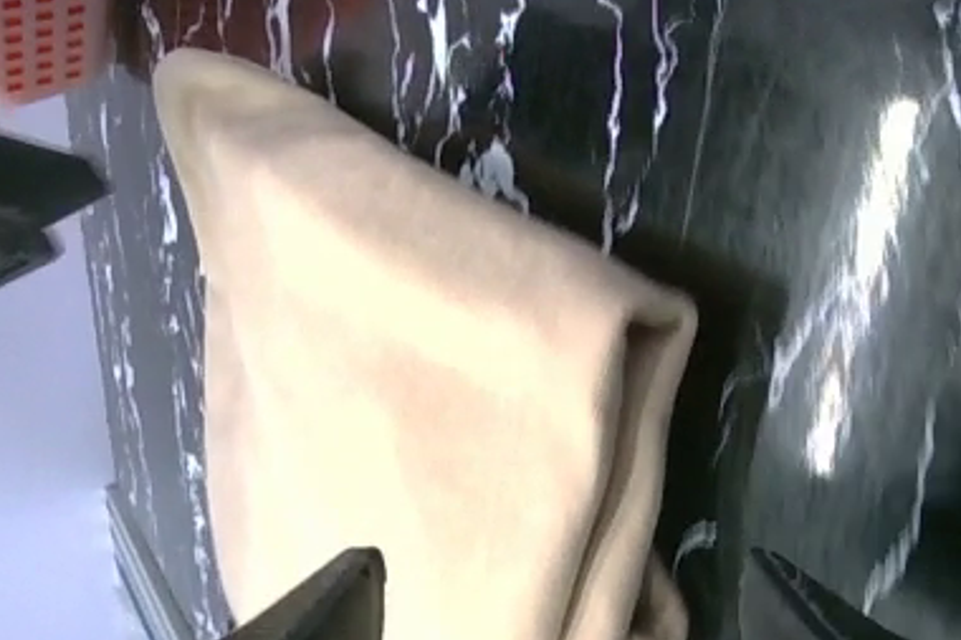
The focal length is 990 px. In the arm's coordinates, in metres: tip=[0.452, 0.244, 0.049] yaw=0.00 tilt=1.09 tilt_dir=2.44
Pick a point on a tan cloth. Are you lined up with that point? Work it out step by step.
Tan cloth: at (441, 378)
Spot straight below the gripper: (750, 515)
Gap right in the image ≈ -0.061 m
Gap up in the image ≈ 0.017 m
Image right, in the arm's axes = (cos(yaw), sin(yaw)) = (cos(0.00), sin(0.00)) = (1.000, 0.000)
Image up, in the arm's axes = (-sin(yaw), cos(yaw)) = (0.000, 1.000)
Move = gap right × image right + gap up × image up = -0.061 × (1.000, 0.000) + 0.017 × (0.000, 1.000) = (-0.061, 0.017) m
Goal = tip + move = (0.452, 0.244) + (-0.061, 0.017) = (0.391, 0.261) m
Length of the move = √((-0.061)² + 0.017²) = 0.063 m
Lined up (within 0.02 m)? 0.063 ≥ 0.02, so no
